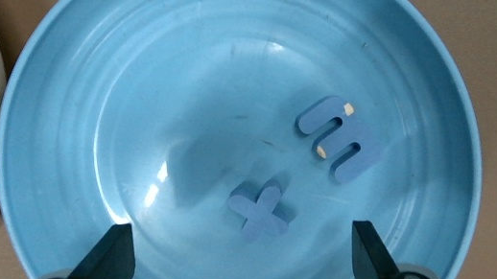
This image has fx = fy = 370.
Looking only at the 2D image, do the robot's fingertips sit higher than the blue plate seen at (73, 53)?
no
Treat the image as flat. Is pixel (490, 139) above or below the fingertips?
above
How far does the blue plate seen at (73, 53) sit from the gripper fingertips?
106 mm
